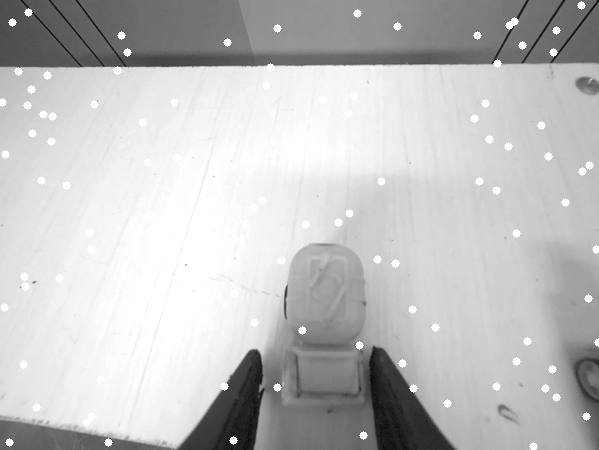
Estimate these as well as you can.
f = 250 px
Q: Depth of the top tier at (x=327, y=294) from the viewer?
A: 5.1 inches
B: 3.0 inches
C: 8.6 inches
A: B
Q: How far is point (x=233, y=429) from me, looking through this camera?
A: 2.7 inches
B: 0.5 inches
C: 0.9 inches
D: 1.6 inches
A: A
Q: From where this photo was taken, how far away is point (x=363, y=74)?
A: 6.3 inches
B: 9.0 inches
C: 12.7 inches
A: A
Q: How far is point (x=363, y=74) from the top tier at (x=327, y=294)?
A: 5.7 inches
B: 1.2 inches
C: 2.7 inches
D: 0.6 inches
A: A
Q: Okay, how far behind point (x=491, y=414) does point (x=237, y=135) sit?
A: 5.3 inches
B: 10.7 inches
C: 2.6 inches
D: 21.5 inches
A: C
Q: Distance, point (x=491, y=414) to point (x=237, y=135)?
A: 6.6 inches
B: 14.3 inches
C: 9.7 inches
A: A
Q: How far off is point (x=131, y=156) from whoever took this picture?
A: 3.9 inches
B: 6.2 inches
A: B
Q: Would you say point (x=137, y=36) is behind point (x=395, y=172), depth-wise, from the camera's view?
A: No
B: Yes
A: B
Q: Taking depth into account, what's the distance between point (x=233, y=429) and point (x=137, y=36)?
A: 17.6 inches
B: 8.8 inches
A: A
